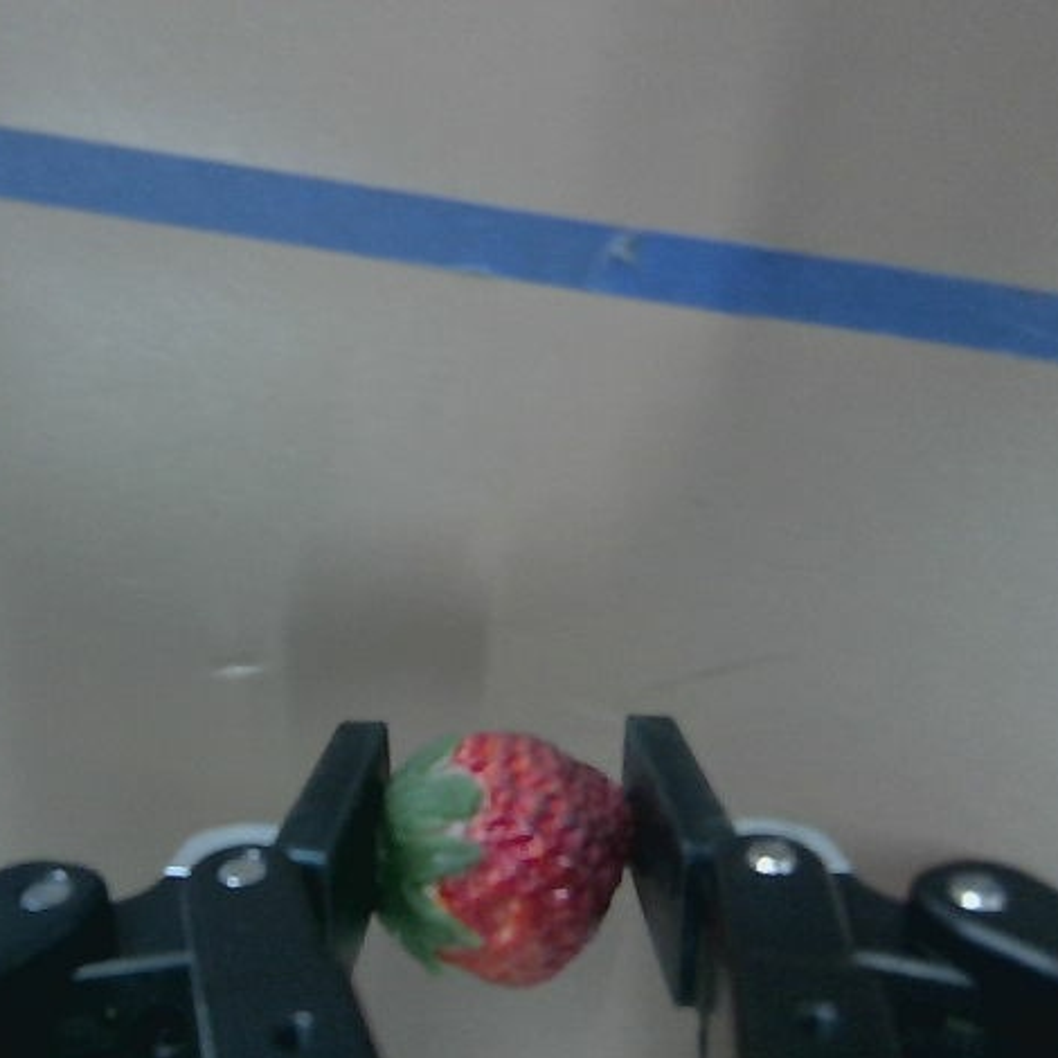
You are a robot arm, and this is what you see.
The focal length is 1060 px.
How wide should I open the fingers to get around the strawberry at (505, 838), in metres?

about 0.031 m

